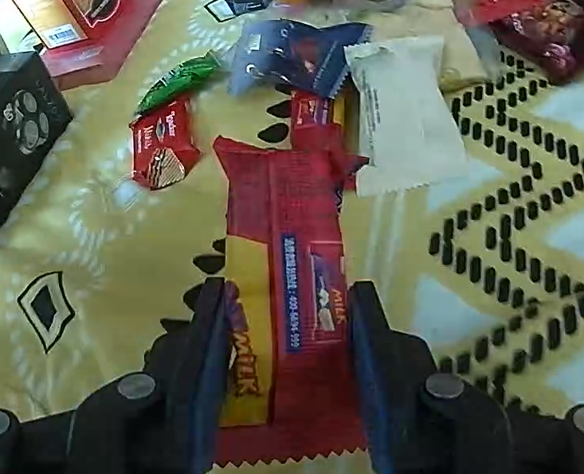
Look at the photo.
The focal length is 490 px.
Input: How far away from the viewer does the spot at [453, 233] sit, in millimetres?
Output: 188mm
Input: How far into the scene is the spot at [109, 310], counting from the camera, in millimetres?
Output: 220mm
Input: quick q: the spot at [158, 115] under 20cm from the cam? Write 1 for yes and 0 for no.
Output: 0
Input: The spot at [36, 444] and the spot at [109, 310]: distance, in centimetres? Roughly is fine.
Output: 16cm
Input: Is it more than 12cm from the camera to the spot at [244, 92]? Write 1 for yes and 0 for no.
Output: 1
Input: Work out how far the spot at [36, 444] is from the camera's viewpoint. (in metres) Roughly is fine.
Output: 0.07m
